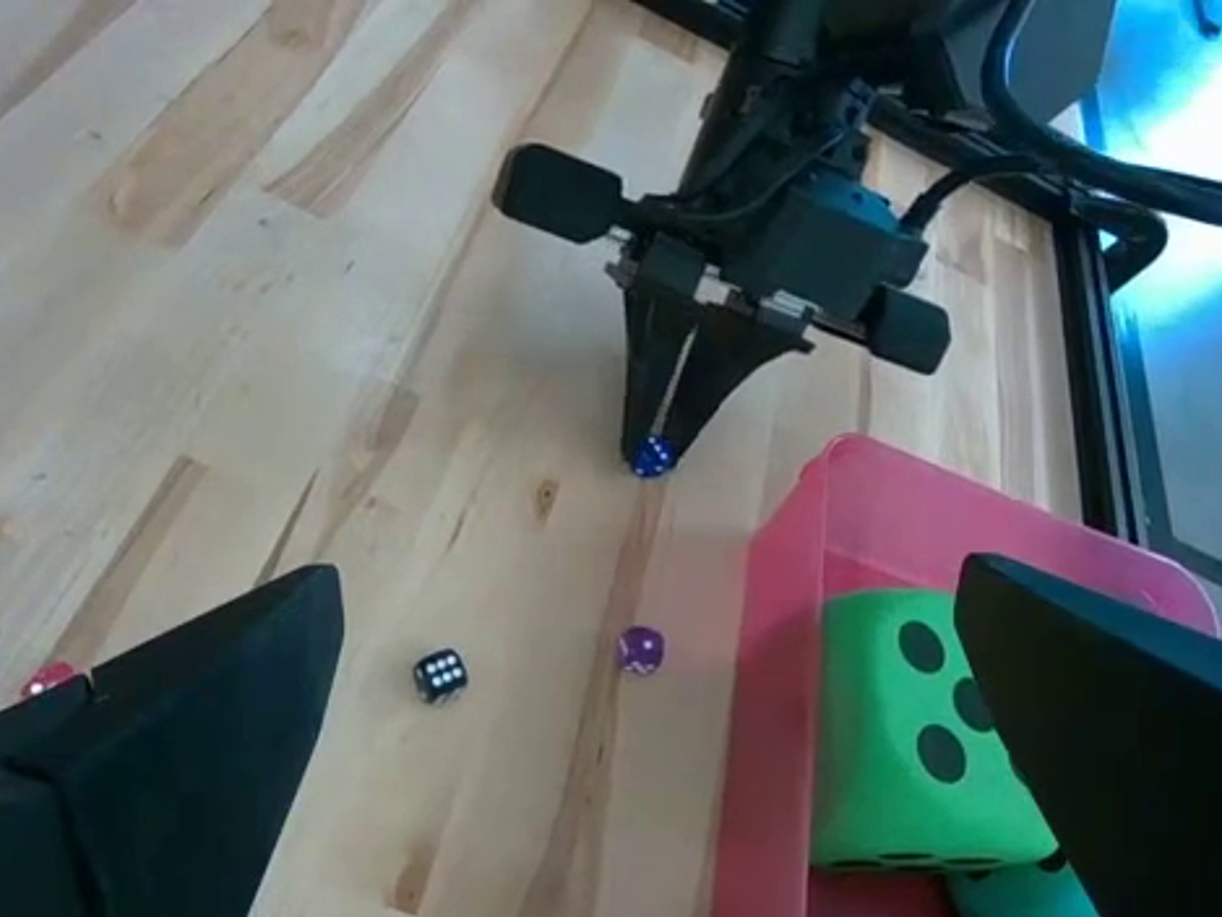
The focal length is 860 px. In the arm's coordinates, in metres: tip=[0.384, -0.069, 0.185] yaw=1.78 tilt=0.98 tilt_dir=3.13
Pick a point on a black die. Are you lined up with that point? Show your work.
Black die: at (441, 668)
Where the gripper would land, going straight down: (424, 853)
Error right in the image ≈ -0.003 m
Error up in the image ≈ 0.054 m
Image right, in the arm's axes = (cos(yaw), sin(yaw)) = (cos(1.78), sin(1.78)) = (-0.208, 0.978)
Image up, in the arm's axes = (-sin(yaw), cos(yaw)) = (-0.978, -0.208)
Move = error right * image right + error up * image up = -0.003 * (-0.208, 0.978) + 0.054 * (-0.978, -0.208) = (-0.052, -0.014) m
Target = tip + move = (0.384, -0.069) + (-0.052, -0.014) = (0.332, -0.083) m
Length of the move = sqrt((-0.052)^2 + (-0.014)^2) = 0.054 m
Lined up (within 0.02 m)? 0.054 >= 0.02, so no
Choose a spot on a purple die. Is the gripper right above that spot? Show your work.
Purple die: at (642, 639)
Where the gripper would land, going straight down: (424, 853)
Error right in the image ≈ 0.069 m
Error up in the image ≈ 0.074 m
Image right, in the arm's axes = (cos(yaw), sin(yaw)) = (cos(1.78), sin(1.78)) = (-0.208, 0.978)
Image up, in the arm's axes = (-sin(yaw), cos(yaw)) = (-0.978, -0.208)
Move = error right * image right + error up * image up = 0.069 * (-0.208, 0.978) + 0.074 * (-0.978, -0.208) = (-0.087, 0.052) m
Target = tip + move = (0.384, -0.069) + (-0.087, 0.052) = (0.297, -0.017) m
Length of the move = sqrt((-0.087)^2 + 0.052^2) = 0.101 m
Lined up (within 0.02 m)? 0.101 >= 0.02, so no
